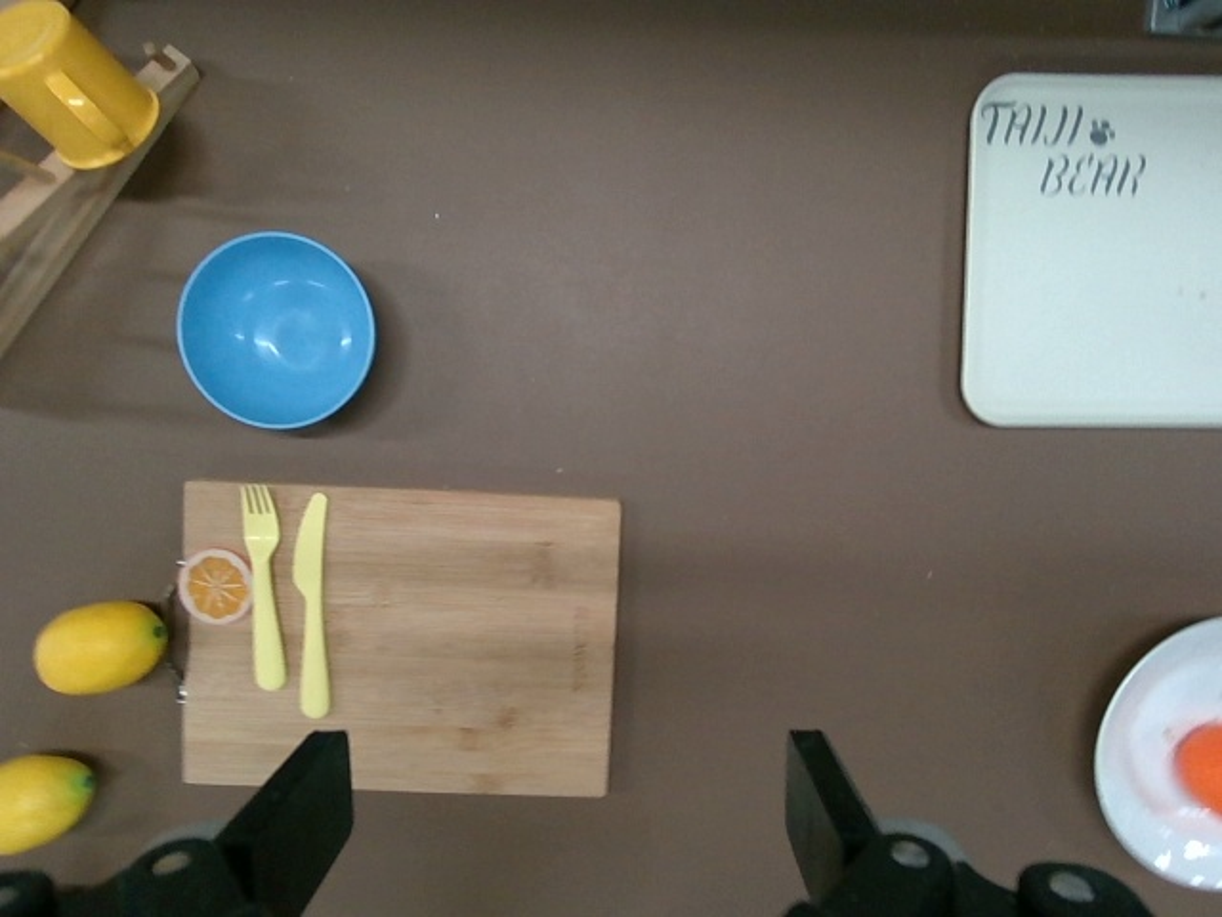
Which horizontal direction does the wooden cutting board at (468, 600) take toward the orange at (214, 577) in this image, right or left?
left

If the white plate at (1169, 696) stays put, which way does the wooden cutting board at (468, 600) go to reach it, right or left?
right

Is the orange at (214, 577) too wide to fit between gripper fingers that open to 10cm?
no

